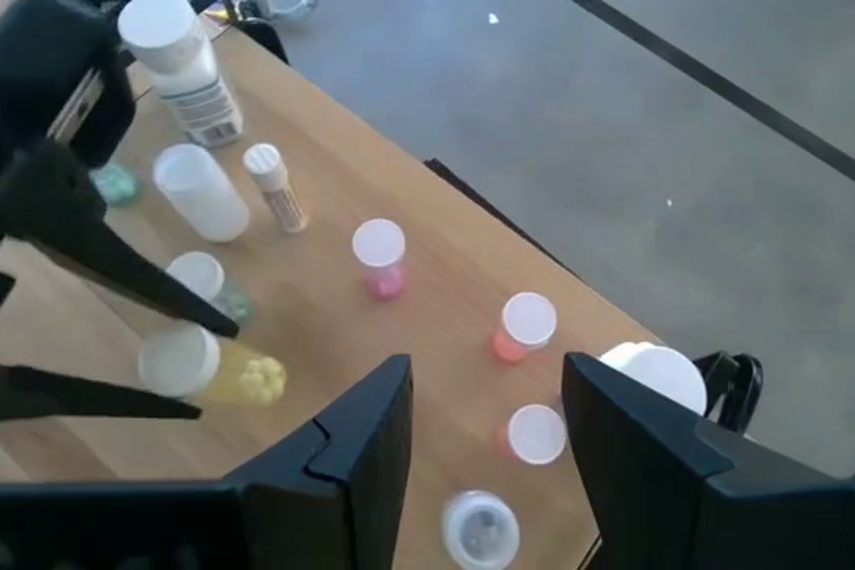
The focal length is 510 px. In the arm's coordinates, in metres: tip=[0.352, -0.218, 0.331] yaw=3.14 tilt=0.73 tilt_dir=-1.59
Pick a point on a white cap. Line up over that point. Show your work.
White cap: pixel (178, 357)
Spot straight below the gripper: (461, 443)
Offset right in the image ≈ -0.118 m
Offset up in the image ≈ 0.025 m
Image right, in the arm's axes = (cos(yaw), sin(yaw)) = (cos(3.14), sin(3.14)) = (-1.000, 0.002)
Image up, in the arm's axes = (-sin(yaw), cos(yaw)) = (-0.002, -1.000)
Move = offset right × image right + offset up × image up = -0.118 × (-1.000, 0.002) + 0.025 × (-0.002, -1.000) = (0.118, -0.025) m
Goal = tip + move = (0.352, -0.218) + (0.118, -0.025) = (0.470, -0.243) m
Distance to move = √(0.118² + (-0.025)²) = 0.121 m
Lined up already (within 0.02 m)? 0.121 ≥ 0.02, so no
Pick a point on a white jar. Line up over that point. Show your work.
White jar: pixel (163, 37)
Spot straight below the gripper: (461, 443)
Offset right in the image ≈ -0.159 m
Offset up in the image ≈ 0.197 m
Image right, in the arm's axes = (cos(yaw), sin(yaw)) = (cos(3.14), sin(3.14)) = (-1.000, 0.002)
Image up, in the arm's axes = (-sin(yaw), cos(yaw)) = (-0.002, -1.000)
Move = offset right × image right + offset up × image up = -0.159 × (-1.000, 0.002) + 0.197 × (-0.002, -1.000) = (0.159, -0.197) m
Goal = tip + move = (0.352, -0.218) + (0.159, -0.197) = (0.511, -0.415) m
Distance to move = √(0.159² + (-0.197)²) = 0.253 m
Lined up already (within 0.02 m)? 0.253 ≥ 0.02, so no
